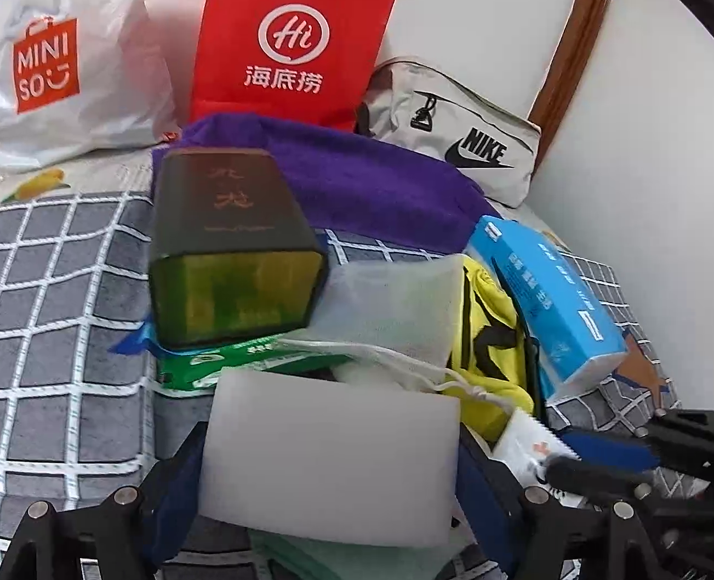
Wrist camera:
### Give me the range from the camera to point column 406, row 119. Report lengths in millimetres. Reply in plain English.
Point column 406, row 119 has a depth from the camera of 446 mm.

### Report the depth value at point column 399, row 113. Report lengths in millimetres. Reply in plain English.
In camera coordinates, point column 399, row 113 has a depth of 449 mm.

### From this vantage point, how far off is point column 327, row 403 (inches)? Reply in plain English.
Point column 327, row 403 is at a depth of 3.7 in.

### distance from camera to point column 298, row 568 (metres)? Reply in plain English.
Seen from the camera, point column 298, row 568 lies at a depth of 0.086 m.

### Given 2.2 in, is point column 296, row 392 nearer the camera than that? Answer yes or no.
no

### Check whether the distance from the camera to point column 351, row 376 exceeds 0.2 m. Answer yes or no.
no

